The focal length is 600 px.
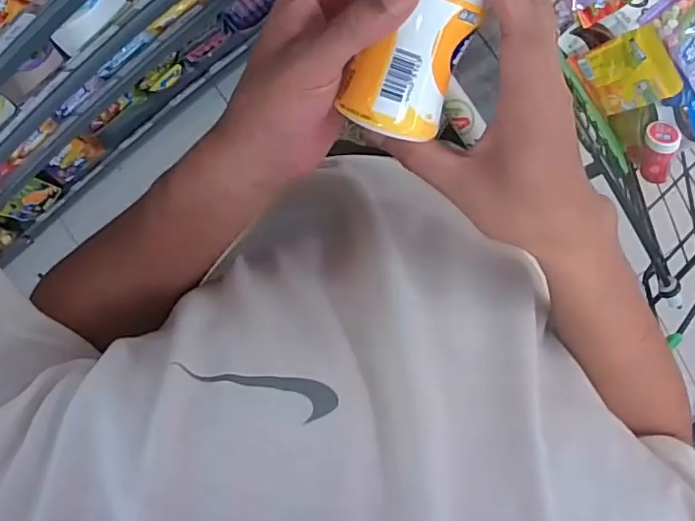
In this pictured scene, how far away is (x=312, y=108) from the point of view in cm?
26.5

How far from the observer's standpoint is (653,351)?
0.350m

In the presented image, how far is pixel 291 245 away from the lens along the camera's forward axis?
0.375 m

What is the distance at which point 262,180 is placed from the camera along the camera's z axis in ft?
0.987

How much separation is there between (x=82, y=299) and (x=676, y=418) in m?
0.399

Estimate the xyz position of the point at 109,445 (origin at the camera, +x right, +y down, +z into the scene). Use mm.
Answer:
(-85, 70, 198)

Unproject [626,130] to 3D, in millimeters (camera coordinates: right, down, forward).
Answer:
(409, -177, 790)

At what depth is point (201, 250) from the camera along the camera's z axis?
1.100ft

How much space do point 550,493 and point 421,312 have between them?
0.116m

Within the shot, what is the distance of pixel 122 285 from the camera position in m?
0.338

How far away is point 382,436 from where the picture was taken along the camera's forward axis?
0.755 feet

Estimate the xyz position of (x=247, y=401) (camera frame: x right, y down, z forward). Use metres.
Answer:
(-0.039, 0.056, 0.230)

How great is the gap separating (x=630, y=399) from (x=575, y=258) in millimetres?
117

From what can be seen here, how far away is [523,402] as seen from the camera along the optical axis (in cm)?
26.3

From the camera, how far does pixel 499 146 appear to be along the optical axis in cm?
26.1

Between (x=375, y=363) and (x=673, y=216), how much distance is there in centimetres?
62.3
